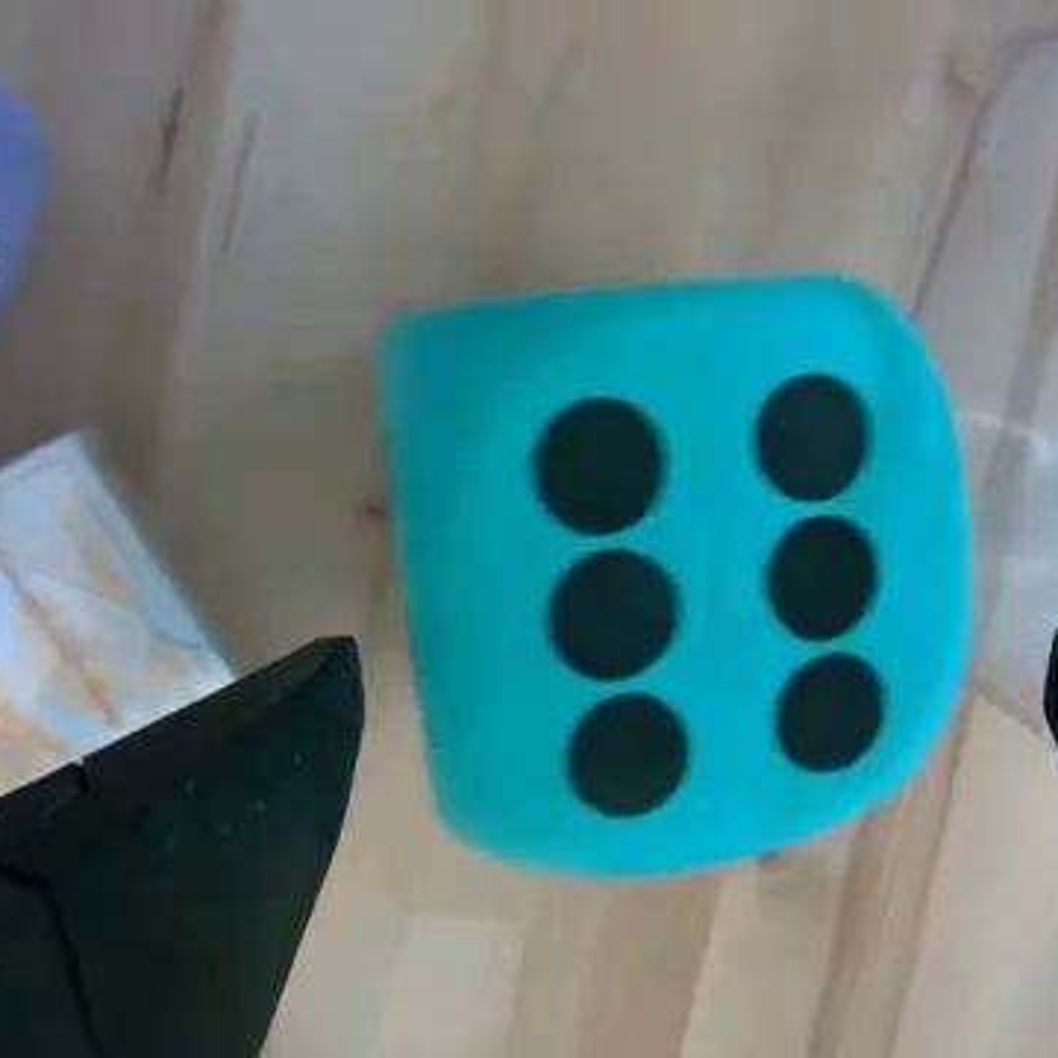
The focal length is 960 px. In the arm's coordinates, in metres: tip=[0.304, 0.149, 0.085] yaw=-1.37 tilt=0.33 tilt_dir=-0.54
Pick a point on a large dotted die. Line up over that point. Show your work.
Large dotted die: at (680, 480)
Spot straight below the gripper: (692, 654)
Offset right in the picture ≈ -0.001 m
Offset up in the picture ≈ 0.023 m
Picture right, in the arm's axes = (cos(yaw), sin(yaw)) = (cos(-1.37), sin(-1.37)) = (0.199, -0.980)
Picture up, in the arm's axes = (-sin(yaw), cos(yaw)) = (0.980, 0.199)
Move = offset right × picture right + offset up × picture up = -0.001 × (0.199, -0.980) + 0.023 × (0.980, 0.199) = (0.022, 0.006) m
Target = tip + move = (0.304, 0.149) + (0.022, 0.006) = (0.326, 0.155) m
Distance to move = √(0.022² + 0.006²) = 0.023 m
Already lined up (within 0.02 m)? 0.023 ≥ 0.02, so no
